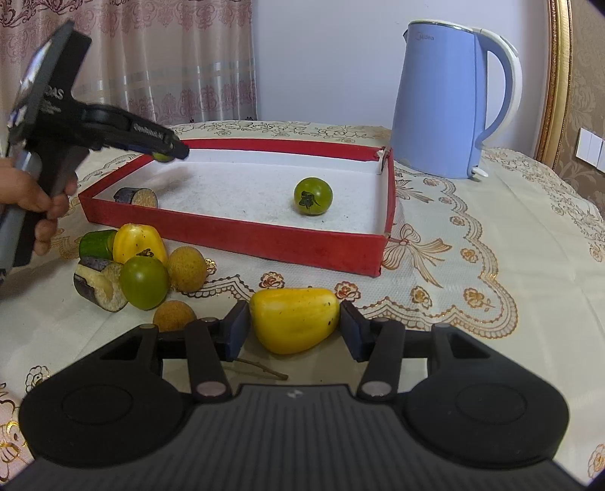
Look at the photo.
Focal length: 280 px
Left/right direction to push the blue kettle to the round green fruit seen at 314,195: left.
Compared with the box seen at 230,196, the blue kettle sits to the right in the photo.
